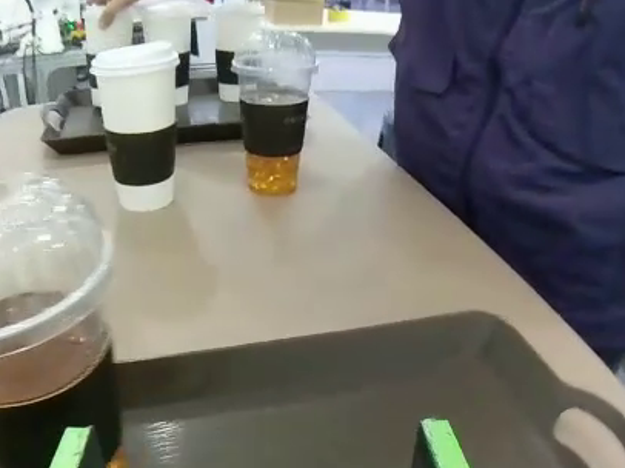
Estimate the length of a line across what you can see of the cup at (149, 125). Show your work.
True size ≈ 7.2 cm
Endpoints: (106, 134), (175, 121)
Size in the image = √((175 − 106)² + (134 − 121)²) = 70 px
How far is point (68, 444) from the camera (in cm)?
12.0
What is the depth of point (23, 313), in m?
0.177
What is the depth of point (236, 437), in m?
0.328
